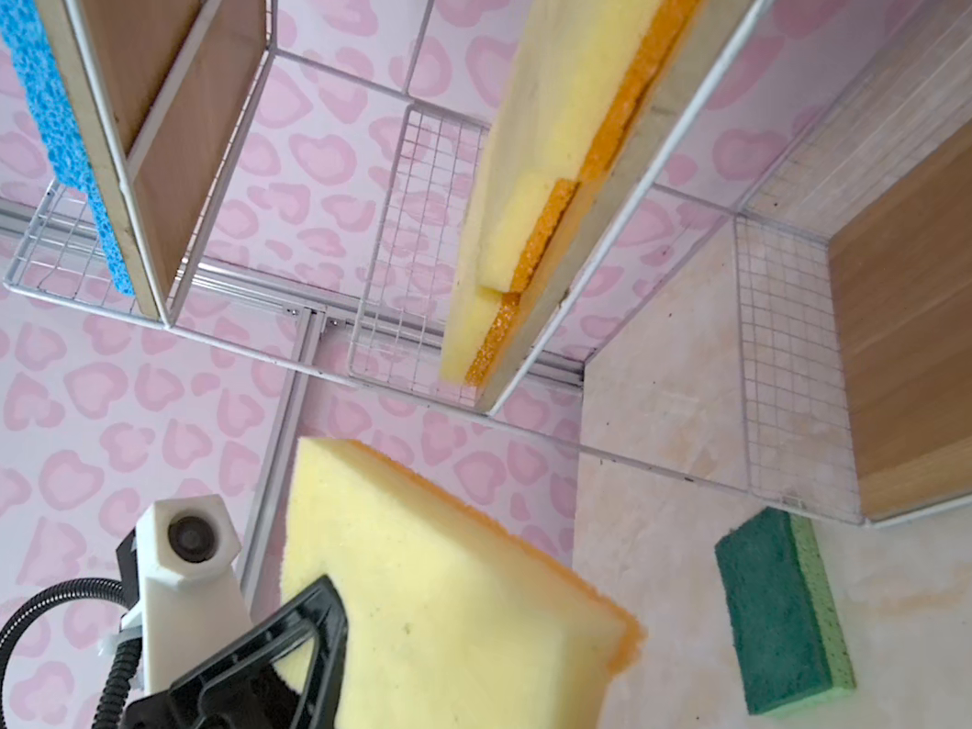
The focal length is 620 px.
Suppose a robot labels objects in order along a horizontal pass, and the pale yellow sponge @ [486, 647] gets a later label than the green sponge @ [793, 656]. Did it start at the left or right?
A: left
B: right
B
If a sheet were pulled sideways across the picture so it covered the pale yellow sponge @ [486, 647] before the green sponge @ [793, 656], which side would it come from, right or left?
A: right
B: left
B
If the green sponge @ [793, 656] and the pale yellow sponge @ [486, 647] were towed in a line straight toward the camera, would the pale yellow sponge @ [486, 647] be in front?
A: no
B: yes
B
